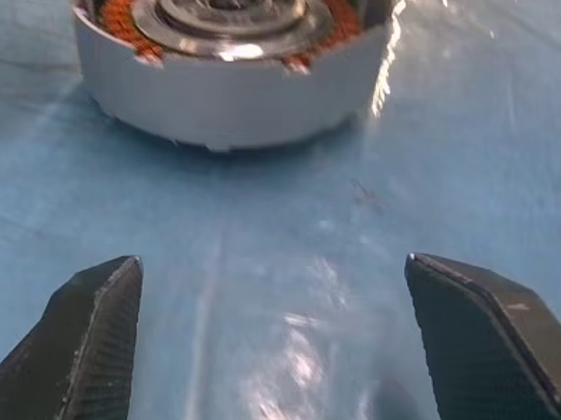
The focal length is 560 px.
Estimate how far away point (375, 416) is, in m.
0.106
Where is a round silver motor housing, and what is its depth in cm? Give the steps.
Pixel: (215, 103)
Edges: (77, 38), (383, 54)
Apparent size = sqrt((383 - 77)^2 + (54 - 38)^2) = 306 px
True size: about 8.2 cm
Distance from the camera = focal length * true size / apparent size = 560 * 8.2 / 306 = 15.0 cm
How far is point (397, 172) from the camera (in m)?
0.156
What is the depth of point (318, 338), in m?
0.117
